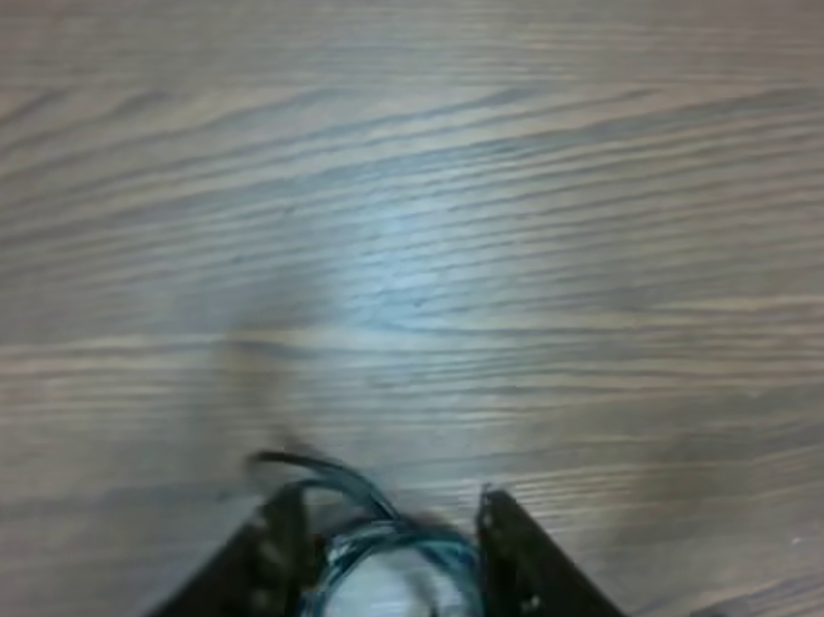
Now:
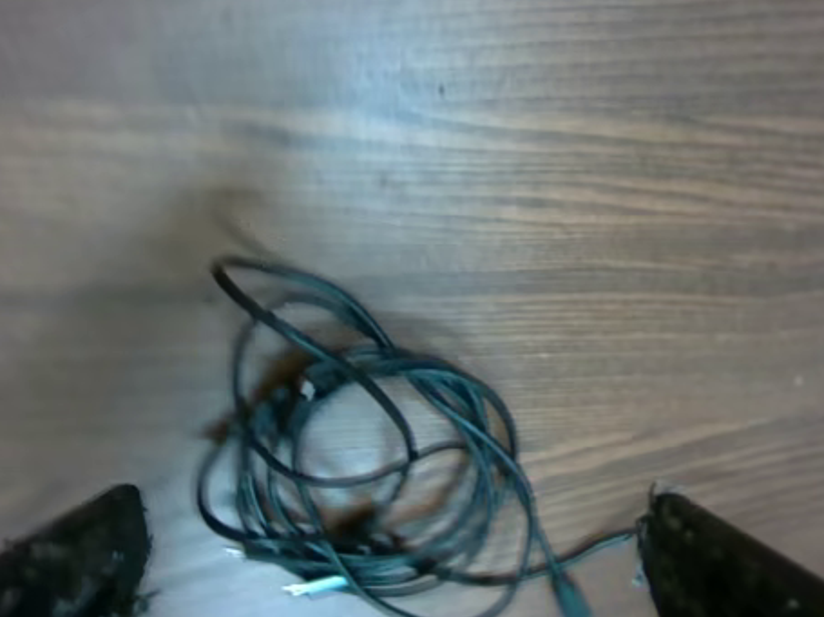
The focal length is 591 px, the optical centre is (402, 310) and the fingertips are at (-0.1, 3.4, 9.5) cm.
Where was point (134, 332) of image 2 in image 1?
[159, 528]
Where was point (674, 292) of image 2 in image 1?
[653, 461]
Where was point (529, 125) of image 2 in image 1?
[498, 326]
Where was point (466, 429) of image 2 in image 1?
[475, 595]
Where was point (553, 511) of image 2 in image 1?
out of view
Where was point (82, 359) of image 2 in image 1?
[116, 557]
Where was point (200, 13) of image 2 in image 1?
[216, 259]
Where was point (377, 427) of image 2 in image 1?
[396, 593]
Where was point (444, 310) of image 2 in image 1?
[441, 490]
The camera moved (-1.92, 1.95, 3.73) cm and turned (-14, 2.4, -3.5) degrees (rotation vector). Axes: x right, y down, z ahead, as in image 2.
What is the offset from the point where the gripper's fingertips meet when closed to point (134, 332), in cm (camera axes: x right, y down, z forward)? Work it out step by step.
Same point in image 1: (159, 528)
Lens distortion: small, but there's too little parallax to triangulate reliably
Estimated depth ≈ 25.7 cm
Right of the camera = (x - centre x) × depth / focal length = (134 - 402) × 25.7 / 591 = -11.7 cm
Down from the camera = (y - centre y) × depth / focal length = (332 - 310) × 25.7 / 591 = 1.0 cm
Offset = (right, down, depth) - fingertips = (-11.7, 1.0, 25.7) - (-0.1, 3.4, 9.5) = (-11.6, -2.4, 16.2) cm
Between the fingers? no
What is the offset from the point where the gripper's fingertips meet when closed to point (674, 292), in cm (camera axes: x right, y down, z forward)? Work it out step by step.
Same point in image 1: (653, 461)
Lens distortion: small
Corrected for the turn = (653, 461) rotated by (14, -2.4, 3.5) degrees = (612, 326)
Shift in x = 612 - 674 = -62 px
Pixels from centre = 612 - 402 = 210 px
Depth = (focal length × move right - pixels from centre × move ahead) / shift = (591 × (-1.92) - 210 × 3.73) / (-62) = (-1134.72 - 783.3) / (-62) = -1918.02 / (-62) = 30.9 cm
Right of the camera = (x - centre x) × depth / focal length = (674 - 402) × 30.9 / 591 = 14.2 cm
Down from the camera = (y - centre y) × depth / focal length = (292 - 310) × 30.9 / 591 = -0.9 cm
Offset = (right, down, depth) - fingertips = (14.2, -0.9, 30.9) - (-0.1, 3.4, 9.5) = (14.3, -4.3, 21.4) cm
Between the fingers? no
